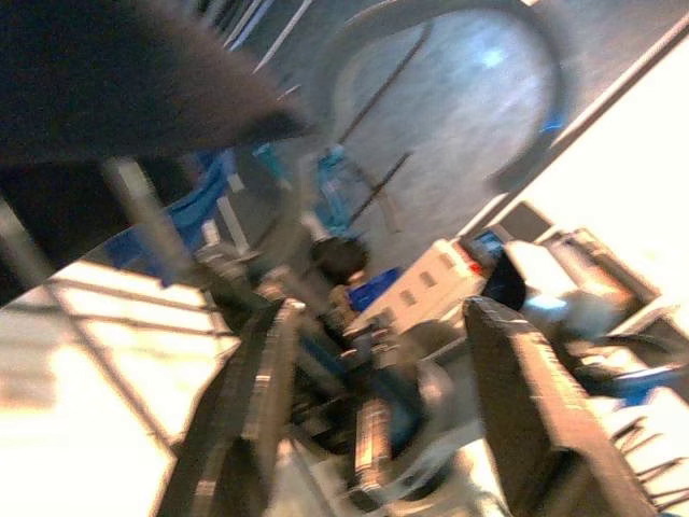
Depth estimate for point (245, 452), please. 6.7 centimetres
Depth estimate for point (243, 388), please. 7.6 centimetres
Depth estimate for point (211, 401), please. 7.4 centimetres
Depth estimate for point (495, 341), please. 9.0 centimetres
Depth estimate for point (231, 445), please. 6.6 centimetres
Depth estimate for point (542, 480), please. 6.9 centimetres
